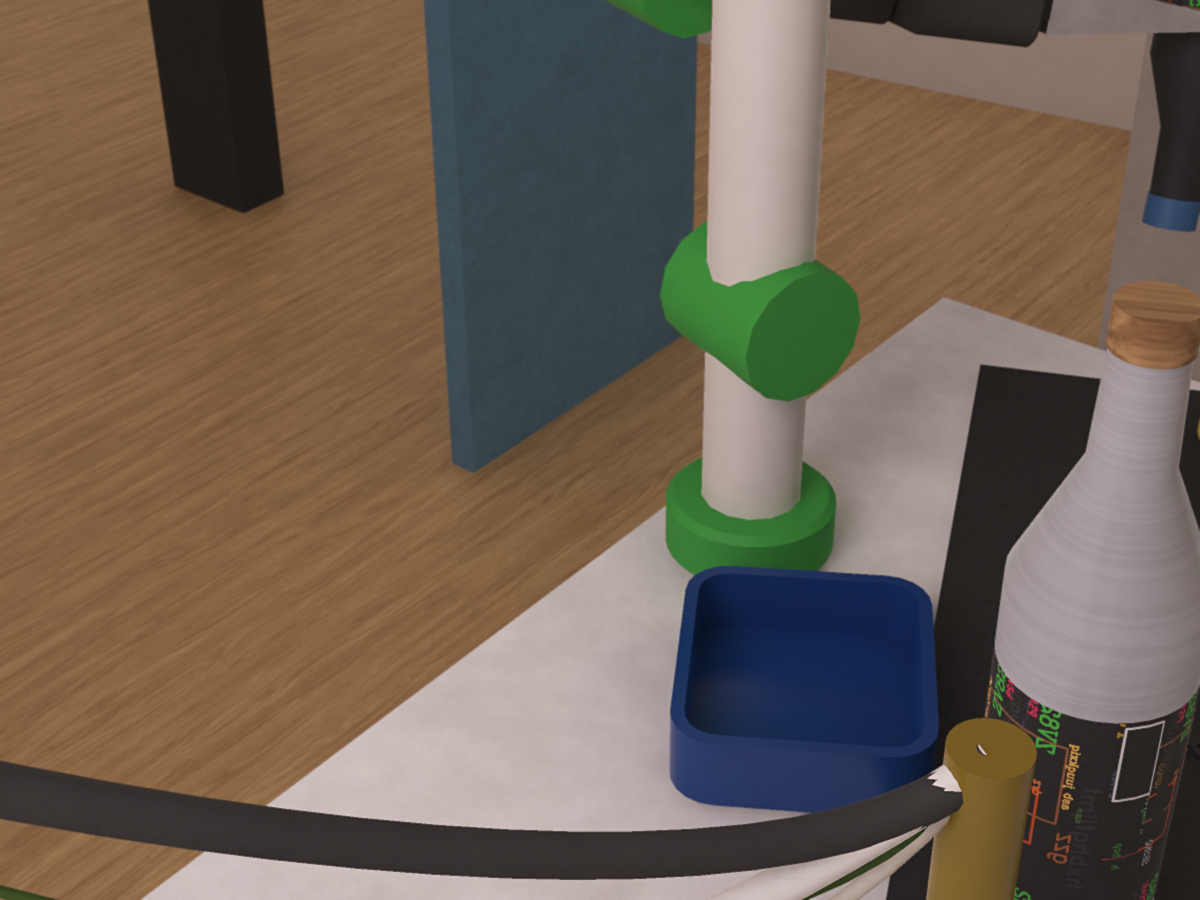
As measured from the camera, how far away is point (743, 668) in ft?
3.04

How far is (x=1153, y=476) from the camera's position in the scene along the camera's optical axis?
0.64 m

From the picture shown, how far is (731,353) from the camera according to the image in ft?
3.00

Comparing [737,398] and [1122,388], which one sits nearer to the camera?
[1122,388]

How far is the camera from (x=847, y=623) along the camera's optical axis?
0.95 meters

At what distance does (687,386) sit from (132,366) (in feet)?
2.93

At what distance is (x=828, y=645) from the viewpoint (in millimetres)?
943

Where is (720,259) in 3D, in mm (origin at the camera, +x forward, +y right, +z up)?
(913, 59, 93)

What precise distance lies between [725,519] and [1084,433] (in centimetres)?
25.9

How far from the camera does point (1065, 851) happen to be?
0.71 meters

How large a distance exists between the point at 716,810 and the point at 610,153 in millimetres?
1978

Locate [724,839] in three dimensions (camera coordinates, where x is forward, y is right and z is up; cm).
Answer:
(53.1, 3.5, -11.0)

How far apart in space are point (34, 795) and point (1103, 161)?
344.8cm

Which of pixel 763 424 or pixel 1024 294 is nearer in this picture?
pixel 763 424

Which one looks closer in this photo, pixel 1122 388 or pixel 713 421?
pixel 1122 388

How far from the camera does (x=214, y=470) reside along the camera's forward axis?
2.76 meters

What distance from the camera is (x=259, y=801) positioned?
2.18 meters

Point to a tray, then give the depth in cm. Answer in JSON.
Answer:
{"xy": [801, 688], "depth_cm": 91.5}
